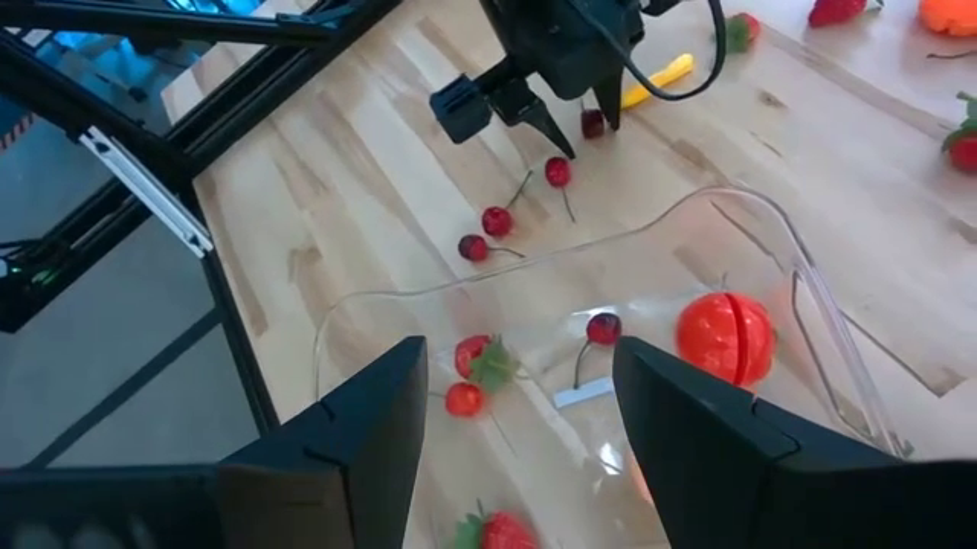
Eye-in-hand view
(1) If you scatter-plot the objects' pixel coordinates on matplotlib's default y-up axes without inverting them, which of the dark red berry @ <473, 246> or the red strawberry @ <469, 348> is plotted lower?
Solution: the dark red berry
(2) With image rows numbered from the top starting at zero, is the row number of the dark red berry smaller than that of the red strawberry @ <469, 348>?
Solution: yes
